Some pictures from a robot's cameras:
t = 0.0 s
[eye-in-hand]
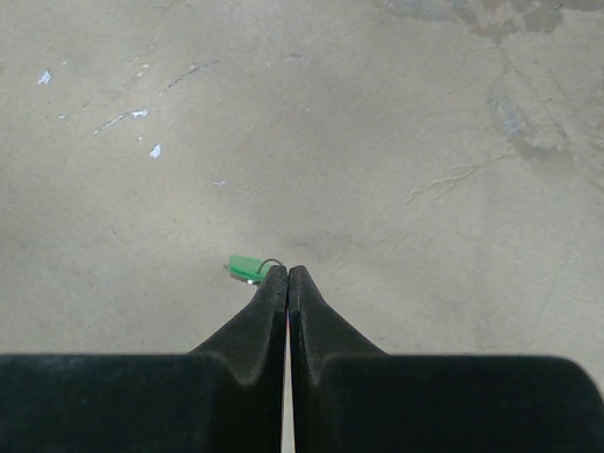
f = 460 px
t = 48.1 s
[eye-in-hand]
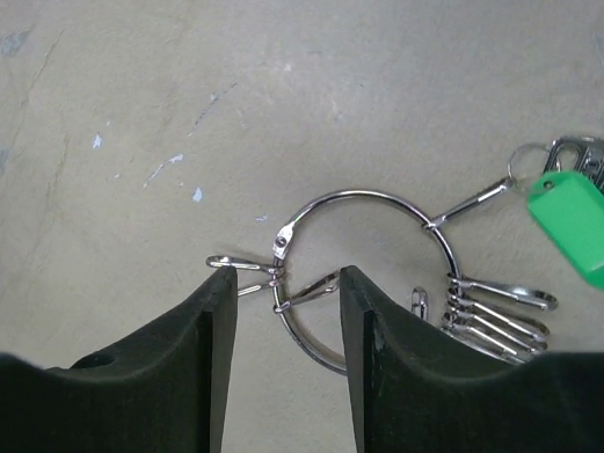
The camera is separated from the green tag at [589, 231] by 6in.
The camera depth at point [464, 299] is 7in.
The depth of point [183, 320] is 4in.
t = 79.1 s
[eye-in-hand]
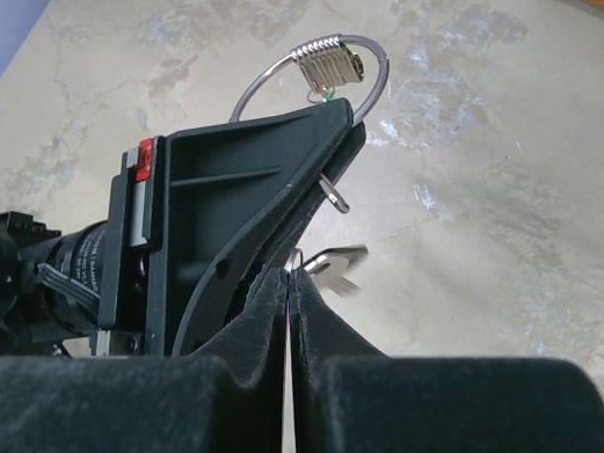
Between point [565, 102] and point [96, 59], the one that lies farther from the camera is point [96, 59].
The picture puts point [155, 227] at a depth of 7in.
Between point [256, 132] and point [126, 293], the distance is 3in.
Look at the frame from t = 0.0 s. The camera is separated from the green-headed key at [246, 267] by 9in.
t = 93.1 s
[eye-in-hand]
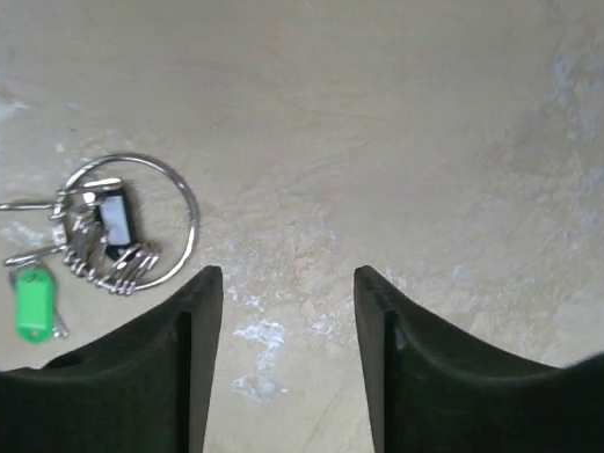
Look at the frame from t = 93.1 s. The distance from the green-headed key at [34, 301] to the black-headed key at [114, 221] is 3in.
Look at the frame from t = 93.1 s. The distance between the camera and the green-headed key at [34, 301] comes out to 11in.
